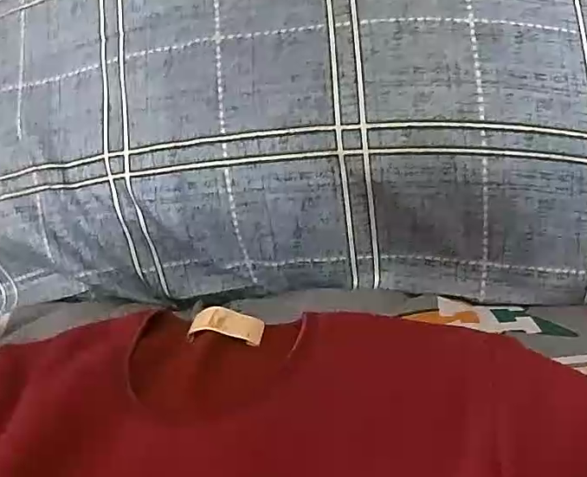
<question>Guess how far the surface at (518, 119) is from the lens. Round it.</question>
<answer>That's 12 inches.</answer>
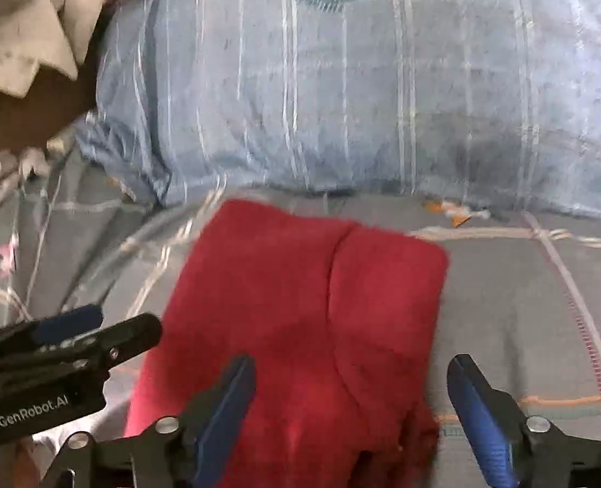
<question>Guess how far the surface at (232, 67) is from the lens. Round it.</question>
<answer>That's 18 inches.</answer>
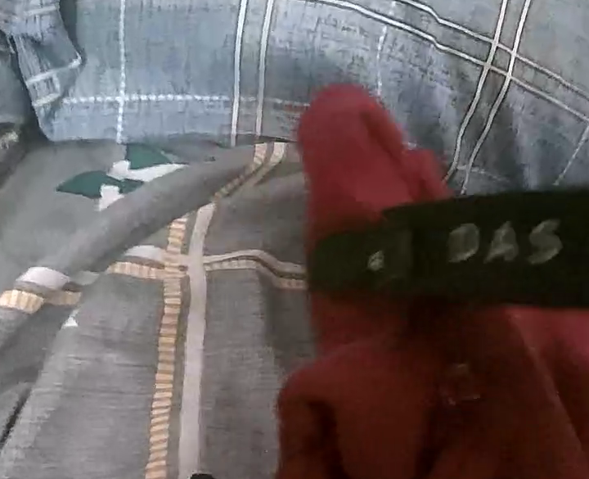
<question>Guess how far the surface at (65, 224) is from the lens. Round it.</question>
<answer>That's 9 inches.</answer>
